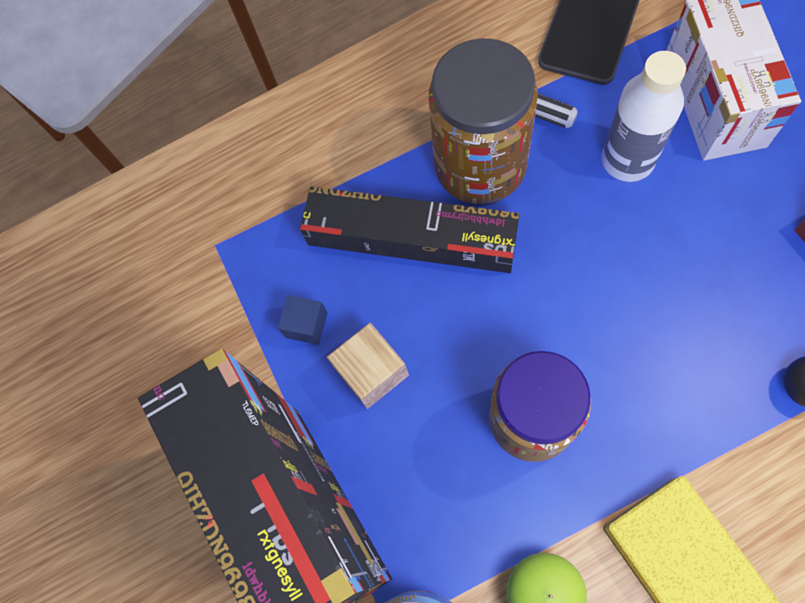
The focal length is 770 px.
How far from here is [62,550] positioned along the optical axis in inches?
25.46

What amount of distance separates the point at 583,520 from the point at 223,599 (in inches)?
11.79

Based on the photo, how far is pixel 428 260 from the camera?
2.279ft

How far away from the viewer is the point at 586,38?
0.751 m

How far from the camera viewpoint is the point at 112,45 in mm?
1333

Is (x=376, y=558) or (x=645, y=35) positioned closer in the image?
(x=376, y=558)

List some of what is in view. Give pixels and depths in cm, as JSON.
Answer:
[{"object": "block", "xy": [303, 319], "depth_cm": 65.9}, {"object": "box", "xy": [410, 229], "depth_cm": 66.8}]

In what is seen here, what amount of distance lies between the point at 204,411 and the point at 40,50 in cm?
115.1

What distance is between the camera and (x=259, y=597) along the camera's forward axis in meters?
0.412

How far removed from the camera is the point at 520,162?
25.98 inches

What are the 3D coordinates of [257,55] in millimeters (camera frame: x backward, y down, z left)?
(-1587, -511, 301)

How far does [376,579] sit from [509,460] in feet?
0.551

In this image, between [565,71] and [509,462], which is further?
[565,71]

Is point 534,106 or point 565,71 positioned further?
point 565,71

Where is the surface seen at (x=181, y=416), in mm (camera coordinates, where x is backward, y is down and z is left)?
(-447, 67, 129)

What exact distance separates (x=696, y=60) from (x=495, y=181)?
0.210 meters

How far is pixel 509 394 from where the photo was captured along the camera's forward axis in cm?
55.0

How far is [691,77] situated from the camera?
696 millimetres
